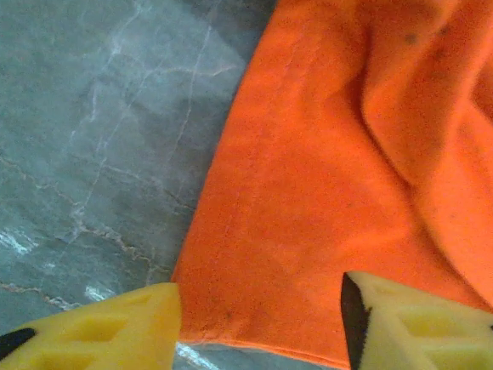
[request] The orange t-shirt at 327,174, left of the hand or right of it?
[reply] right
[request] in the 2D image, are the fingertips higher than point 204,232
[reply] no
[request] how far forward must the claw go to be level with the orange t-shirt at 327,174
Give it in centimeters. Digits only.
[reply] 3.6
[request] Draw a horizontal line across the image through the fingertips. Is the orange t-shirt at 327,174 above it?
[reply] yes
